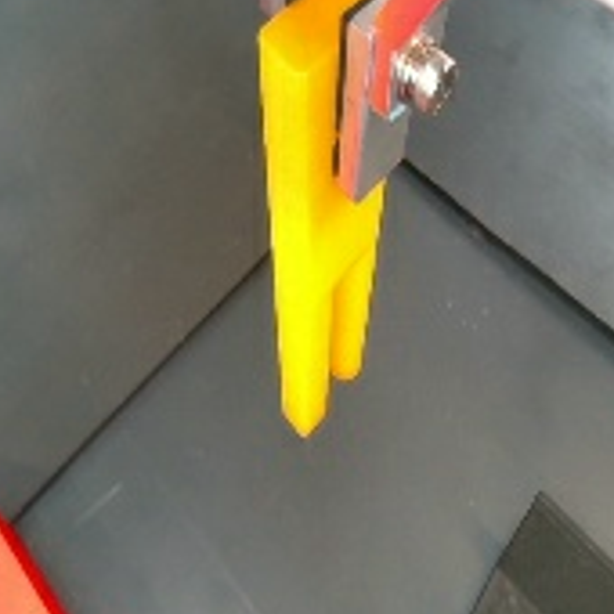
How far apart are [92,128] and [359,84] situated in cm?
25.2

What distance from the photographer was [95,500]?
1.088ft

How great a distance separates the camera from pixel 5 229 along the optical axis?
0.993 ft

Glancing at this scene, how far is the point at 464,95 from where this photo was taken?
16.15 inches

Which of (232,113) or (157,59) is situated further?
(232,113)

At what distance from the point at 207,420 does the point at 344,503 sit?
91mm

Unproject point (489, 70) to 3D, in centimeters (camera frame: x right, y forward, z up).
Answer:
(13.2, 40.1, 12.8)

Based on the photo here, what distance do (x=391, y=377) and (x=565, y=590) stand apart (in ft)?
0.42

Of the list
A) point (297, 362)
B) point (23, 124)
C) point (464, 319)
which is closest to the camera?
point (297, 362)

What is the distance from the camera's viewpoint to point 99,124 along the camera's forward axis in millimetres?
326

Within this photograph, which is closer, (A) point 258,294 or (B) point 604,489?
(B) point 604,489

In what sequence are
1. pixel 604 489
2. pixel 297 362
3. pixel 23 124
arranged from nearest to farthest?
pixel 297 362, pixel 23 124, pixel 604 489

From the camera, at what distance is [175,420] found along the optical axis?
35.3 centimetres

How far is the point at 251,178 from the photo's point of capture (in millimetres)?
386

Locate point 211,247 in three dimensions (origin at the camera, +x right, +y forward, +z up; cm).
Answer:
(-6.3, 37.3, 3.0)

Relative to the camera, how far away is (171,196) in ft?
1.16

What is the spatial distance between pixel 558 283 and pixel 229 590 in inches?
10.21

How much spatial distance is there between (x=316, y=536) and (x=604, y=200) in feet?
0.81

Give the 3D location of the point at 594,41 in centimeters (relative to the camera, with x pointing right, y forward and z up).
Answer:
(19.2, 36.8, 13.3)

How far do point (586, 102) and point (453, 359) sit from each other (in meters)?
0.16

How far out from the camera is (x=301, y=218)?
154 millimetres

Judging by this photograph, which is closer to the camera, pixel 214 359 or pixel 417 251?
pixel 214 359

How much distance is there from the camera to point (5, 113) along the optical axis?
29.8 centimetres
